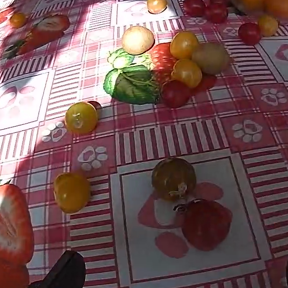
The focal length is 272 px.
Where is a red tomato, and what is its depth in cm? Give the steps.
Location: (207, 224)
Edges: (181, 222), (229, 228)
Size in the image = √((229 − 181)² + (228 − 222)²) = 48 px
True size ≈ 2.3 cm
Distance from the camera = focal length × true size ÷ size in the image = 272 × 2.3 ÷ 48 = 13.0 cm
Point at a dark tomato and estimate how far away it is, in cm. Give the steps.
Location: (174, 179)
Edges: (166, 158), (180, 200)
Size in the image = √((180 − 166)² + (200 − 158)²) = 44 px
True size ≈ 2.2 cm
Distance from the camera = focal length × true size ÷ size in the image = 272 × 2.2 ÷ 44 = 13.6 cm
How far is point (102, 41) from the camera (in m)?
0.224
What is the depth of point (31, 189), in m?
0.149
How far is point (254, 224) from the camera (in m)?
0.136
